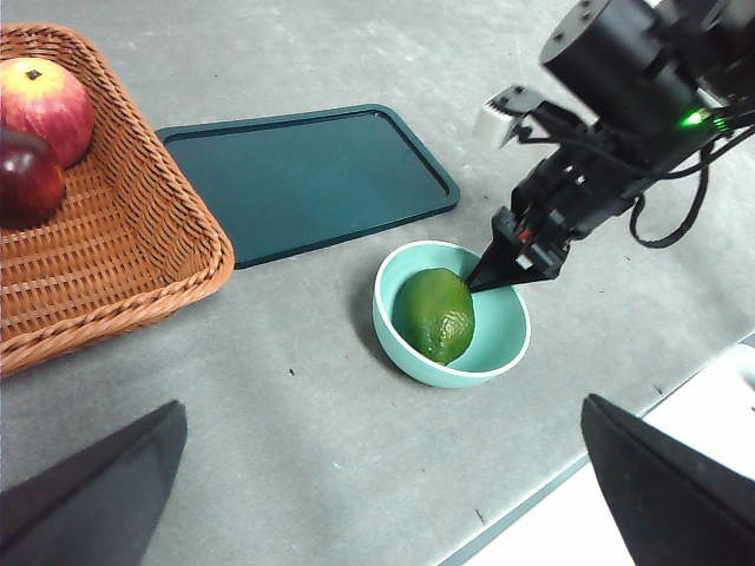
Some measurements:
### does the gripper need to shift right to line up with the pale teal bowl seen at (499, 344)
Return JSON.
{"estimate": true}

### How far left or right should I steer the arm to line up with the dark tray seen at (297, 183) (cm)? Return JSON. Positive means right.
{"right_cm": -8.3}

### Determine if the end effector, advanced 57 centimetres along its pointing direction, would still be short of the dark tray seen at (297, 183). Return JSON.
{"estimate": false}

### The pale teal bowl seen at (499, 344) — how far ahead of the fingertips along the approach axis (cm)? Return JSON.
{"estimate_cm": 26.5}

